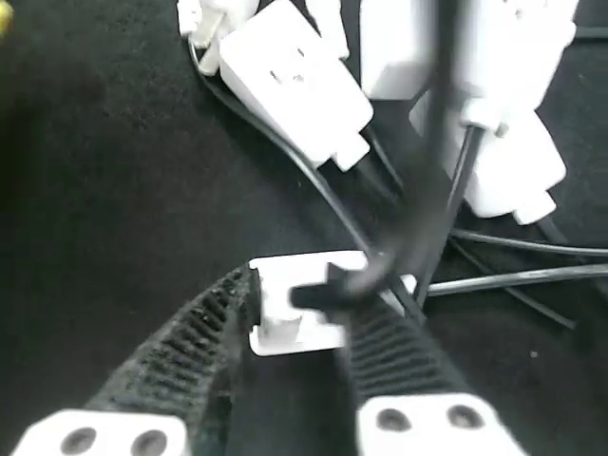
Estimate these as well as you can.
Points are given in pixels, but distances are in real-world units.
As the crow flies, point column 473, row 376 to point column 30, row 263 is 15.8 cm.
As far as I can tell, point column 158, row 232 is 15.2 cm from the camera.
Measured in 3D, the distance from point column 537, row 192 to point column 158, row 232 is 13.1 cm.
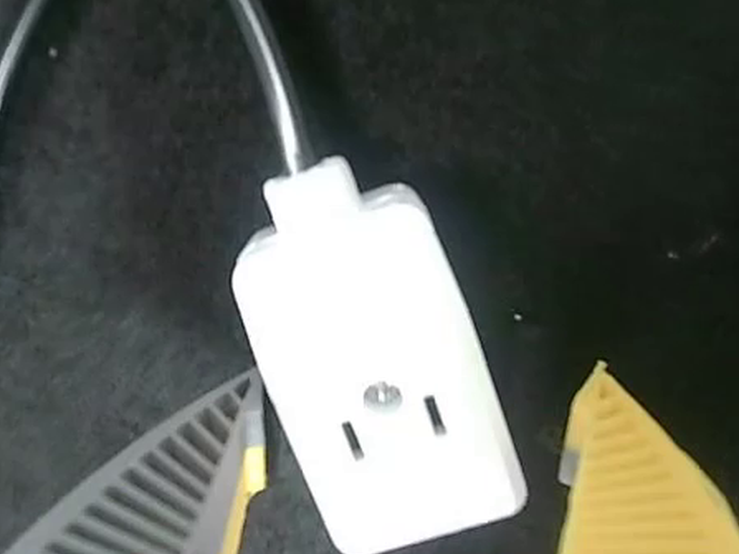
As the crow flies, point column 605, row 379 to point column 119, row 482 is 7.9 cm.
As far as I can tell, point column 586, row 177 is 11.7 cm from the camera.
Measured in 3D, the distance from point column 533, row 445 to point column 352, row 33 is 7.8 cm.
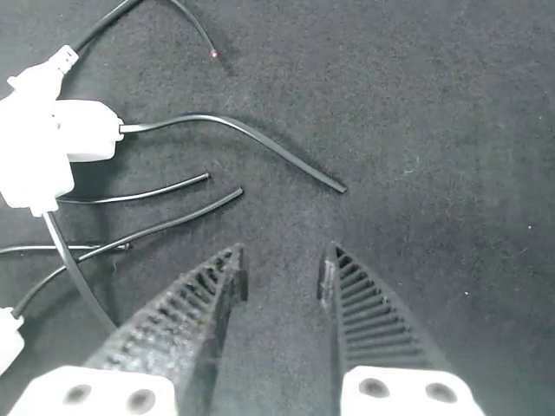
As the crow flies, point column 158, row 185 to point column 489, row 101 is 17.5 cm.
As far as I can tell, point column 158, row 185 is 21.3 cm from the camera.
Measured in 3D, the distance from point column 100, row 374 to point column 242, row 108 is 16.2 cm.
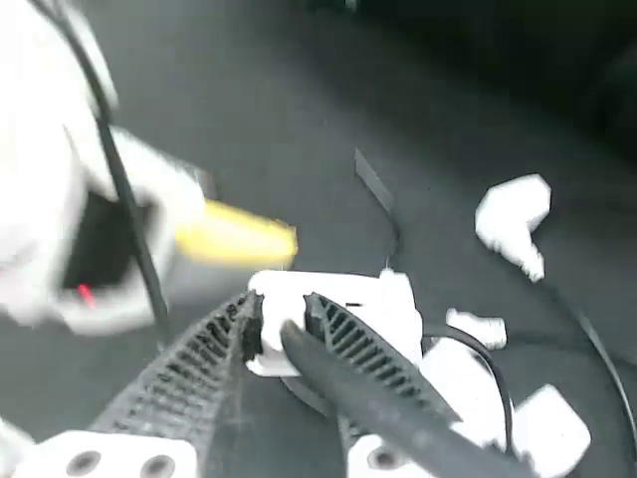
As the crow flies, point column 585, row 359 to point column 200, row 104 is 36.7 cm.
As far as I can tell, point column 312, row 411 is 25.9 cm from the camera.
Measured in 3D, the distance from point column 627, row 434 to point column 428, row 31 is 39.0 cm.
